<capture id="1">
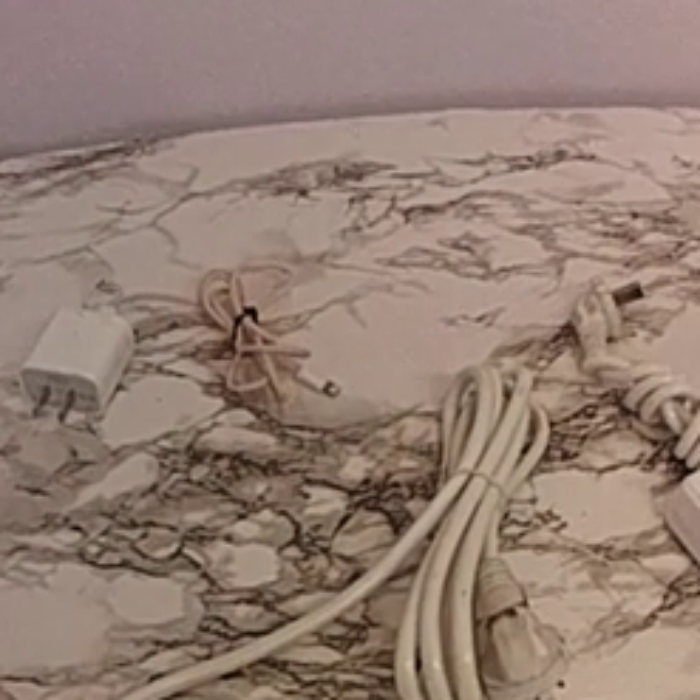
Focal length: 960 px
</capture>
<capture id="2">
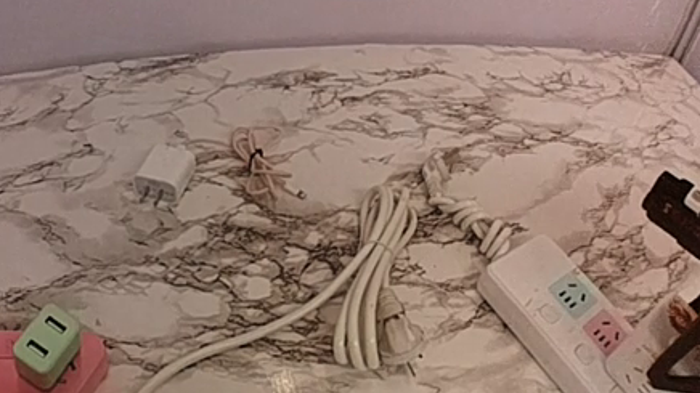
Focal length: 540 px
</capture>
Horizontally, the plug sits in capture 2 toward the left.
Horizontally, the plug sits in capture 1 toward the left.
